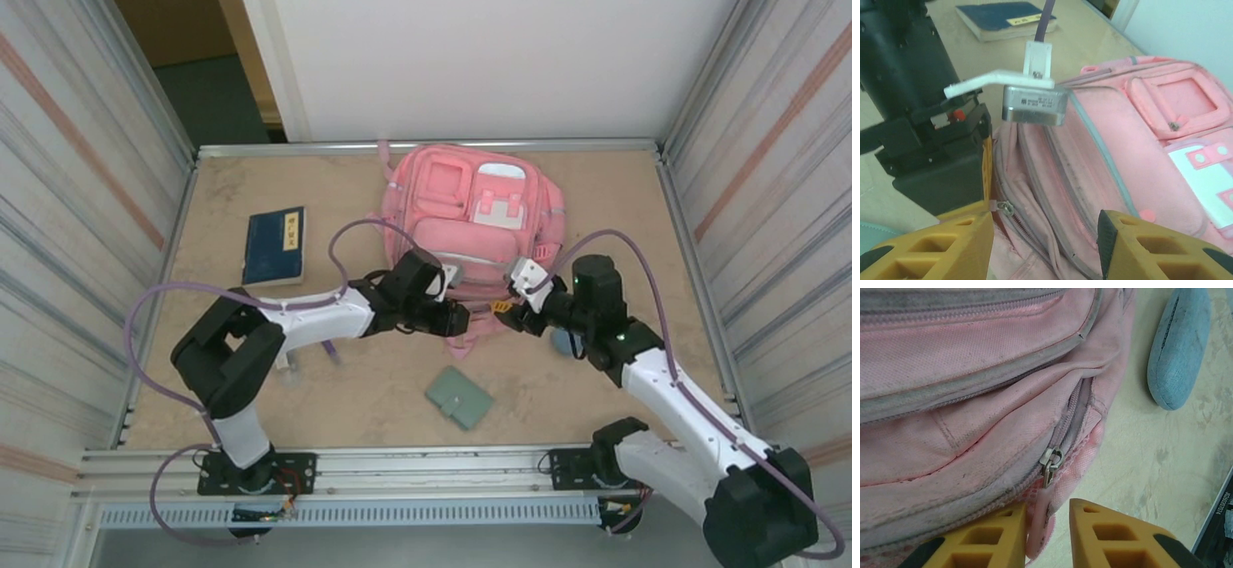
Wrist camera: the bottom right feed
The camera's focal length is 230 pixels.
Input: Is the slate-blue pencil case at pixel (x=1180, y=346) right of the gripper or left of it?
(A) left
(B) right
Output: B
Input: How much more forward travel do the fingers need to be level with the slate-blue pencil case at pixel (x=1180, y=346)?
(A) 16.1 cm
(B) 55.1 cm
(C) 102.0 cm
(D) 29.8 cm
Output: A
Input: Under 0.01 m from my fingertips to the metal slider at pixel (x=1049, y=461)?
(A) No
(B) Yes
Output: A
